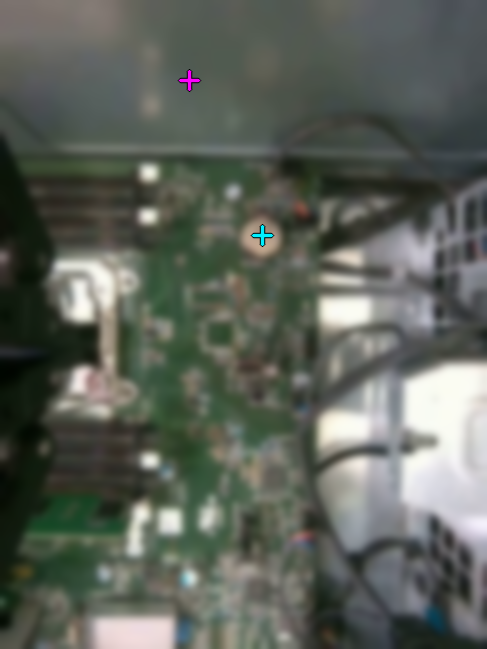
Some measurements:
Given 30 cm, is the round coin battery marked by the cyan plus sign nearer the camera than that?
yes
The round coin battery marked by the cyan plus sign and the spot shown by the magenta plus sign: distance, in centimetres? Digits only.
7.8
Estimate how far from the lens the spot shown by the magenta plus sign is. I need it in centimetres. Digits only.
14.2
